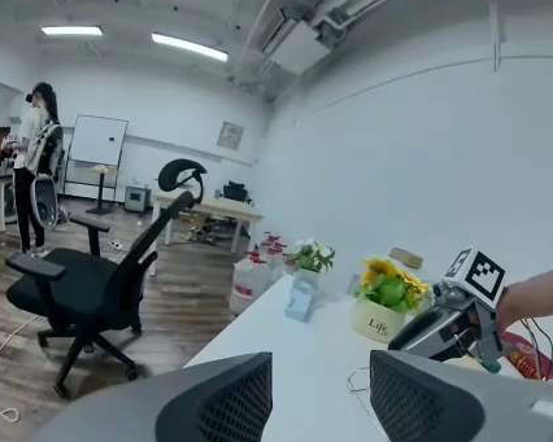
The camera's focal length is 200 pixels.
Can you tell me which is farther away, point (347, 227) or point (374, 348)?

point (347, 227)

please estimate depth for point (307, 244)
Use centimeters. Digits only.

49.4

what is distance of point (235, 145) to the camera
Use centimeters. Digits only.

472.5

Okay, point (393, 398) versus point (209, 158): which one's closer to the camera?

point (393, 398)

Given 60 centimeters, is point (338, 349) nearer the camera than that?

Yes

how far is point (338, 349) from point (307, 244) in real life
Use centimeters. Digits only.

26.5

